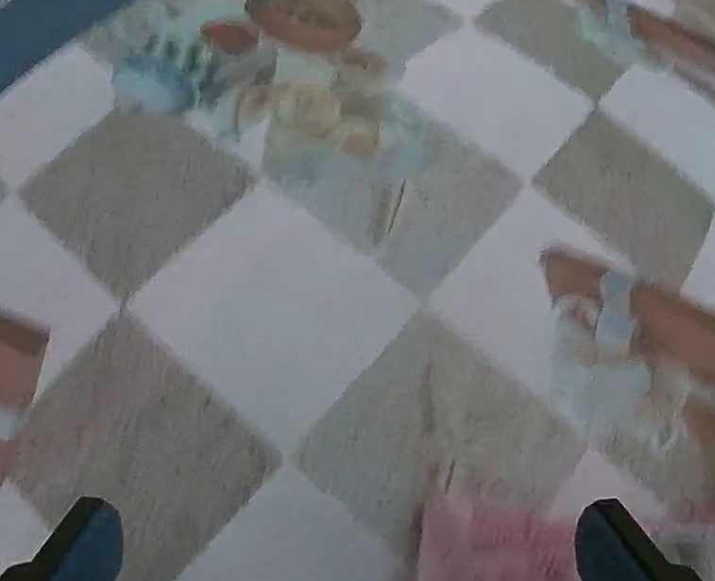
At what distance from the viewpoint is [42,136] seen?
7.40 inches

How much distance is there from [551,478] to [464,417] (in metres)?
0.032

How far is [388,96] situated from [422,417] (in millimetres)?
117

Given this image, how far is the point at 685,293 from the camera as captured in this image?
0.184m

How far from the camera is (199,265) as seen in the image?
171 mm

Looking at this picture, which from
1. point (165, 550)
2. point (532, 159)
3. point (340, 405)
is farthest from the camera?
point (532, 159)

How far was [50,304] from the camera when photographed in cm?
16.1

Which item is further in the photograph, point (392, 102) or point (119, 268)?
point (392, 102)

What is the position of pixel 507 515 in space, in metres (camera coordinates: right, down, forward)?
(0.037, 0.055, 0.132)

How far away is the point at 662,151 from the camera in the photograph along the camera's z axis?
212 millimetres

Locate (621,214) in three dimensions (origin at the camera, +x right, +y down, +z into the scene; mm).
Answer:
(96, -29, 195)

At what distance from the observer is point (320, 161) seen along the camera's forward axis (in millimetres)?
191

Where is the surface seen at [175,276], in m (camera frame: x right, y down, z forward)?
(-0.055, -0.005, 0.169)

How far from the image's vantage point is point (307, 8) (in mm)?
225

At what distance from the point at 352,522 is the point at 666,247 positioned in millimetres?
146

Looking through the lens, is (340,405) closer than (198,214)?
Yes

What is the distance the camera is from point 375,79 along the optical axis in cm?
21.0

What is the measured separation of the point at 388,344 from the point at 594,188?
10.0cm

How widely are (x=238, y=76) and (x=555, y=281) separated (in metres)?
0.135

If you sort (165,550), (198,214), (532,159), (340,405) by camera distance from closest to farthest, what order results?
(165,550) → (340,405) → (198,214) → (532,159)

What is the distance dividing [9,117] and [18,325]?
92mm

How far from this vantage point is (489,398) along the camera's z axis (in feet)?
0.532
